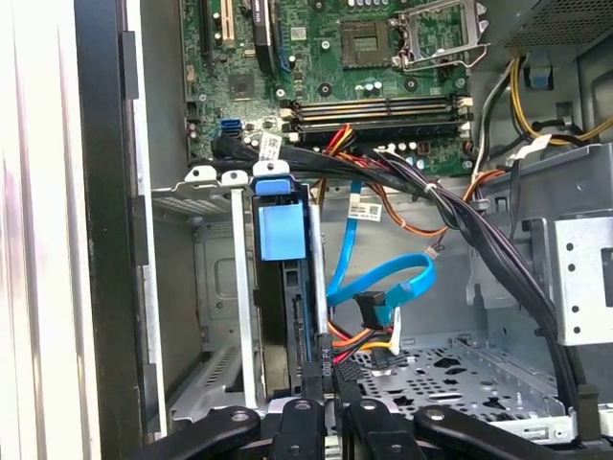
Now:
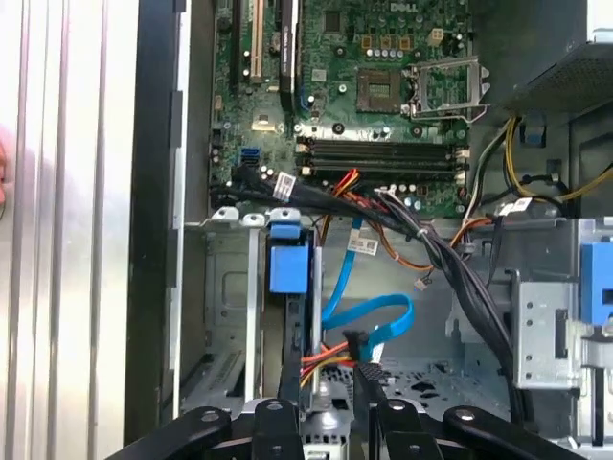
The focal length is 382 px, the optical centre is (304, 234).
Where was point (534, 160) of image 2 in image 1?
[543, 105]
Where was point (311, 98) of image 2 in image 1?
[292, 58]
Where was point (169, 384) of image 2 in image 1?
[151, 381]
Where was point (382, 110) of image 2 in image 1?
[371, 65]
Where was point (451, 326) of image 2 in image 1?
[472, 292]
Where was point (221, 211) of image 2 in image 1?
[195, 171]
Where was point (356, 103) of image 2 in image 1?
[342, 60]
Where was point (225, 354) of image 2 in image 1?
[224, 348]
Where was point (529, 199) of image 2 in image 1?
[548, 137]
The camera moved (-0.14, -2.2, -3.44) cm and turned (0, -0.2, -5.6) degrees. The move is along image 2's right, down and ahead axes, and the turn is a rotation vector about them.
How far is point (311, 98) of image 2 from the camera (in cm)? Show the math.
Same point in image 1: (292, 58)
Lens distortion: small
Corrected for the turn = (292, 58) rotated by (0, 0.2, 5.6) degrees = (311, 58)
Shift in y = 58 − 98 = -40 px
Pixels from centre = 58 − 234 = -176 px
Depth = (focal length × move down − pixels from centre × move ahead) ÷ shift = (382 × (-2.2) − (-176) × (-3.44)) ÷ (-40) = (-840.4 − 605.44) ÷ (-40) = -1445.84 ÷ (-40) = 36.1 cm
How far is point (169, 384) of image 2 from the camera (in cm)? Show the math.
Same point in image 1: (151, 381)
Lens distortion: small
Corrected for the turn = (151, 381) rotated by (0, 0.2, 5.6) degrees = (139, 365)
Shift in x = 139 − 169 = -30 px
Pixels from centre = 139 − 304 = -165 px
Depth = (focal length × move right − pixels from centre × move ahead) ÷ shift = (382 × (-0.14) − (-165) × (-3.44)) ÷ (-30) = (-53.48 − 567.6) ÷ (-30) = -621.08 ÷ (-30) = 20.7 cm
